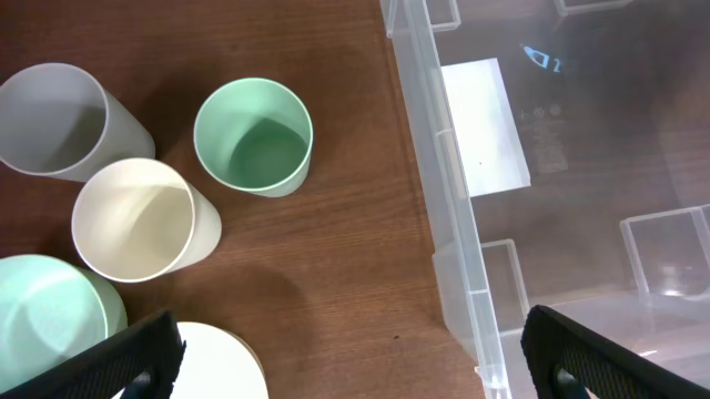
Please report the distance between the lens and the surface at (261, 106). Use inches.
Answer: 10.7in from the camera.
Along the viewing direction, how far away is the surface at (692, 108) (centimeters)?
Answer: I'd say 33.7cm.
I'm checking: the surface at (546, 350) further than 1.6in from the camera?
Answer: yes
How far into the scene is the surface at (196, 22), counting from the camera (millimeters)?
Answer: 339mm or so.
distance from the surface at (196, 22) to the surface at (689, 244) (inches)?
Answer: Just about 19.4in.
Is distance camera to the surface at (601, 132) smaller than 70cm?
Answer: yes
